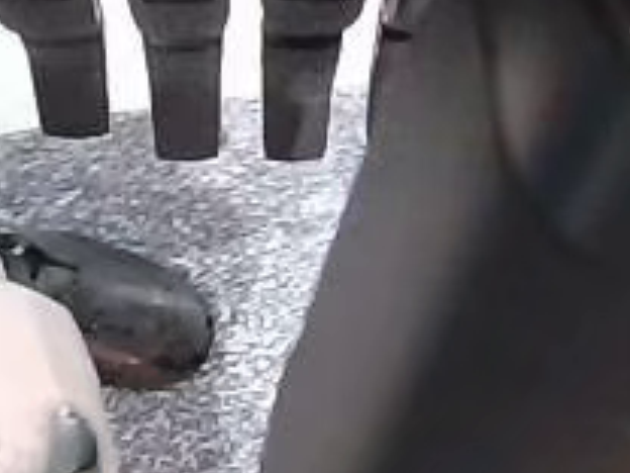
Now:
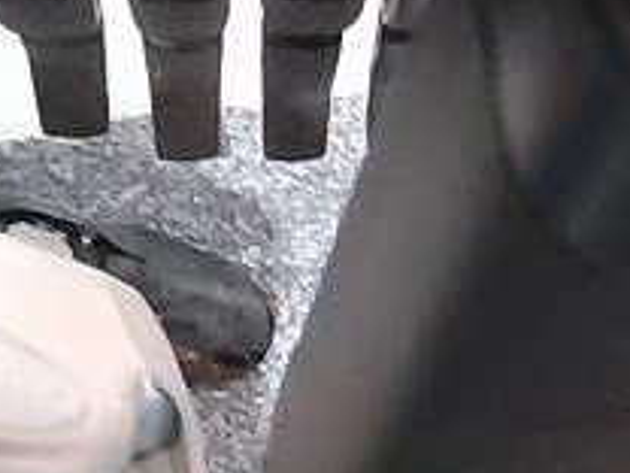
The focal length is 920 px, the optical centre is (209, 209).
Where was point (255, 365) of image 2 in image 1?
[198, 366]
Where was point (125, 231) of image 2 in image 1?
[59, 239]
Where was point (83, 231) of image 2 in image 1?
[15, 241]
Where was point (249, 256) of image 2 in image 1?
[188, 257]
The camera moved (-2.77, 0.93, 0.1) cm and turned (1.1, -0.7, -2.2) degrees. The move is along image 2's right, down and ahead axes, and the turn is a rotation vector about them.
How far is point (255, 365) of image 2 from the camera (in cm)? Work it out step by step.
Match in image 1: (198, 366)
Lens distortion: small
Corrected for the turn = (198, 366) rotated by (-1.1, 0.7, 2.2) degrees = (203, 384)
Disparity in x = 203 - 255 = -52 px
Pixels from centre = 203 - 209 = -6 px
Depth = (focal length * move right - pixels from centre * move ahead) / disparity = (920 * (-2.77) - (-6) * 0.1) / (-52) = (-2548.4 - (-0.6)) / (-52) = -2547.8 / (-52) = 49.0 cm
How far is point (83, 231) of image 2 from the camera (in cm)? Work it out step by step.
Match in image 1: (15, 241)
Lens distortion: small
Corrected for the turn = (15, 241) rotated by (-1.1, 0.7, 2.2) degrees = (25, 251)
Disparity in x = 25 - 83 = -58 px
Pixels from centre = 25 - 209 = -184 px
Depth = (focal length * move right - pixels from centre * move ahead) / disparity = (920 * (-2.77) - (-184) * 0.1) / (-58) = (-2548.4 - (-18.4)) / (-58) = -2530 / (-58) = 43.6 cm
